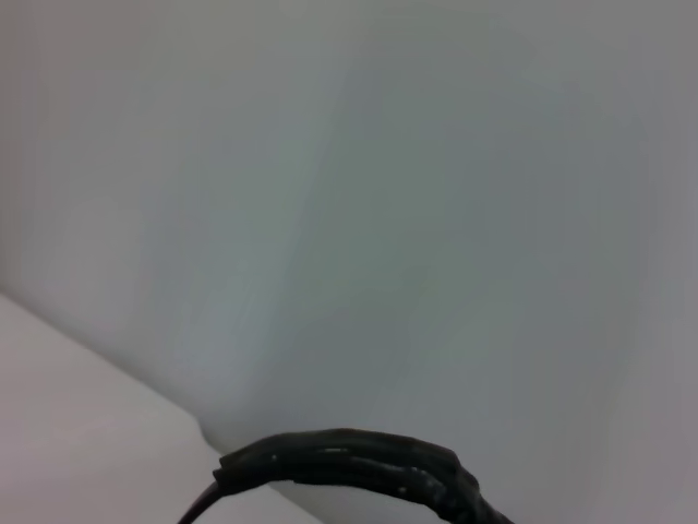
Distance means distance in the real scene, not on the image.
line length the point at <354, 189> to the point at <248, 192> = 113 mm.
camera depth of the point at <127, 22> = 657 mm.
the point at <248, 192> z-depth = 576 mm.
viewer distance to the point at <268, 358> = 562 mm.
